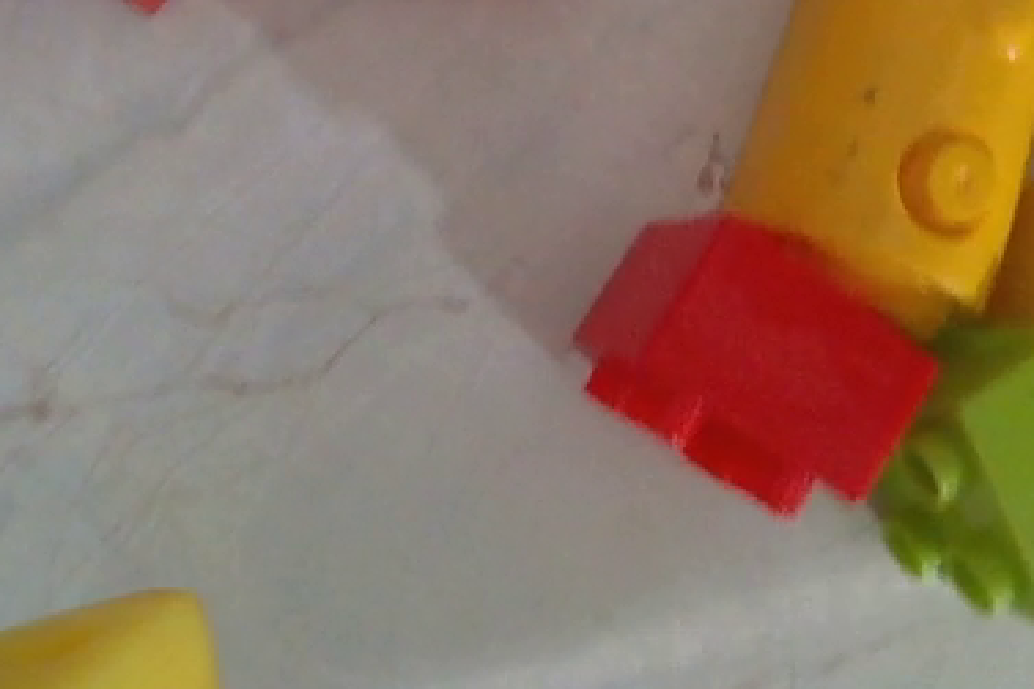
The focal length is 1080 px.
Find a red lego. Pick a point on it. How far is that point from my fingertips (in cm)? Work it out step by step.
Where the fingertips would meet: pixel (629, 647), depth: about 9.3 cm
Red lego: pixel (725, 339), depth: about 11.7 cm
Ahead = object depth - fingertip depth = 11.7 - 9.3 = 2.4 cm
Right of the fingertips: about 1.1 cm
Down from the fingertips: about -2.4 cm
Total distance = sqrt(ahead^2 + right^2 + down^2) = sqrt(2.4^2 + 1.1^2 + (-2.4)^2) = 3.6 cm
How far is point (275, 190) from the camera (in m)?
0.134
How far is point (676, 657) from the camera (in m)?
0.147
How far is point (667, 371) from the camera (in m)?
0.116
